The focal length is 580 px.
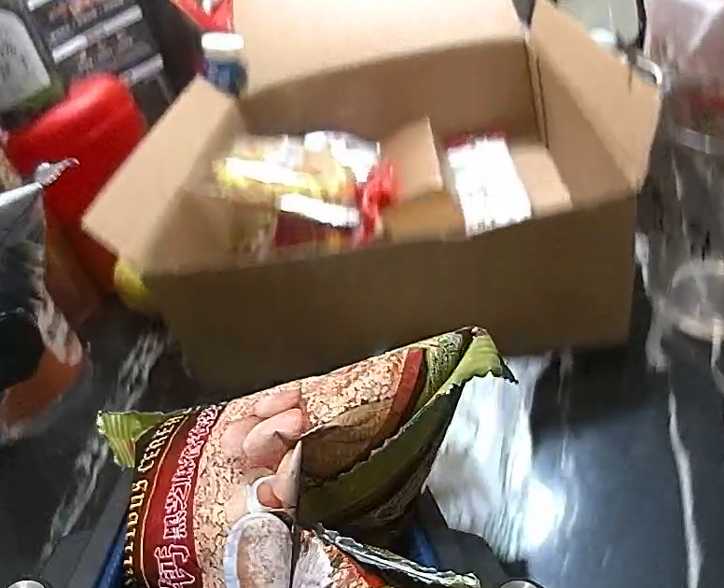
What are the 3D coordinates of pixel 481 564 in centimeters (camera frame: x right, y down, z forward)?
(2.0, 4.2, 8.3)

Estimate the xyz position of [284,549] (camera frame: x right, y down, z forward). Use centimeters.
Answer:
(-1.0, 3.6, 7.5)

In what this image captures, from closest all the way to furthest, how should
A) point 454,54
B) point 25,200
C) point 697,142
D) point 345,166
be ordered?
point 25,200
point 697,142
point 345,166
point 454,54

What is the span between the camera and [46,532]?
25.8cm

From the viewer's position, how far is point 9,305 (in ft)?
0.449

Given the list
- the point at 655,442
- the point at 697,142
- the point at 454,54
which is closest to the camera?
the point at 697,142

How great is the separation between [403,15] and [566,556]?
15.44 inches

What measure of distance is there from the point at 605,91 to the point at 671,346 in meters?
0.129

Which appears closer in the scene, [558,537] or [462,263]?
[558,537]

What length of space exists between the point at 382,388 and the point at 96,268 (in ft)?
1.221

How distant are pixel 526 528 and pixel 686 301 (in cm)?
13.9

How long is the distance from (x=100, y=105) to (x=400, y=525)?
0.359 m

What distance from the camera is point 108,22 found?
0.411 meters

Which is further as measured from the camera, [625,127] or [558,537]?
[625,127]

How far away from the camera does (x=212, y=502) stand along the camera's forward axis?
0.262 ft

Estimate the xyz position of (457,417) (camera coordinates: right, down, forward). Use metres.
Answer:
(0.037, 0.046, 0.213)

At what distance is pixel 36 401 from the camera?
0.309 meters

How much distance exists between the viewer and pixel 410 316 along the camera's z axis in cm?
26.3

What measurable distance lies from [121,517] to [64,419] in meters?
0.283

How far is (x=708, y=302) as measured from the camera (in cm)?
24.7

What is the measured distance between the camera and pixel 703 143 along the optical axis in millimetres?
198

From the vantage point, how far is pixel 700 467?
20.9cm

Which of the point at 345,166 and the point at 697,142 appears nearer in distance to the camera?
the point at 697,142
